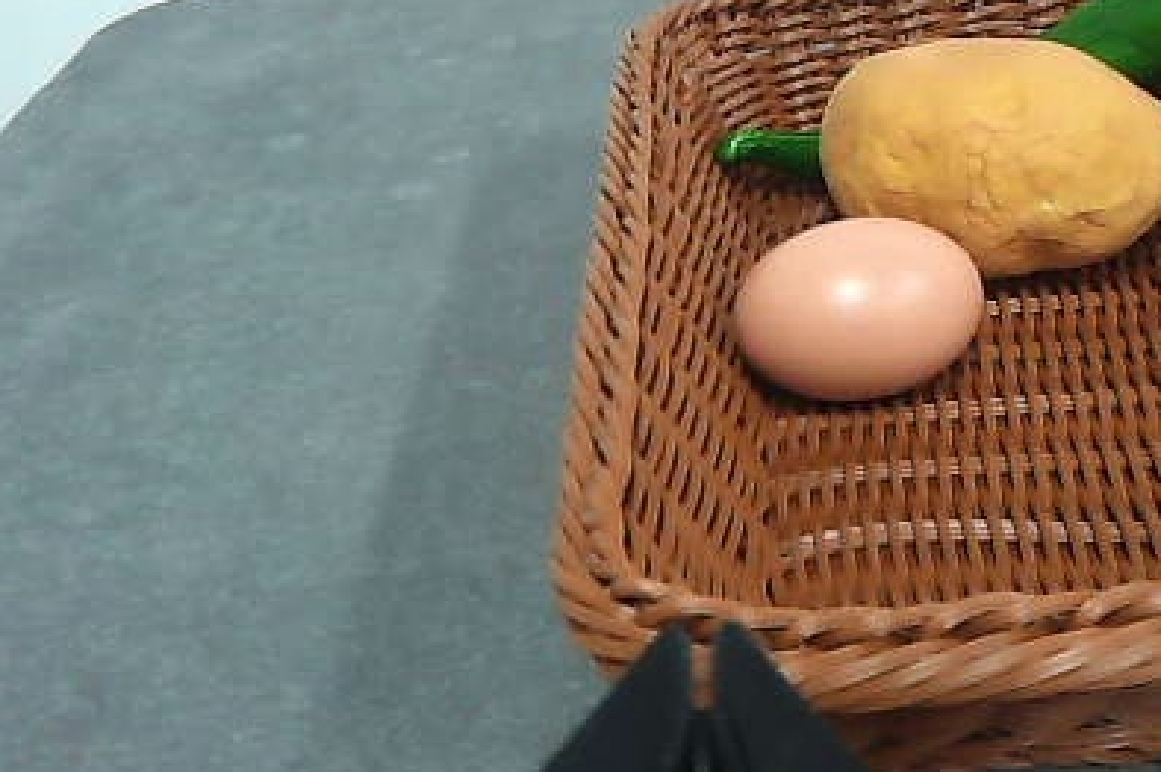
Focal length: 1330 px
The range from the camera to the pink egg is 0.307 metres.
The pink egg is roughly 0.059 metres across.
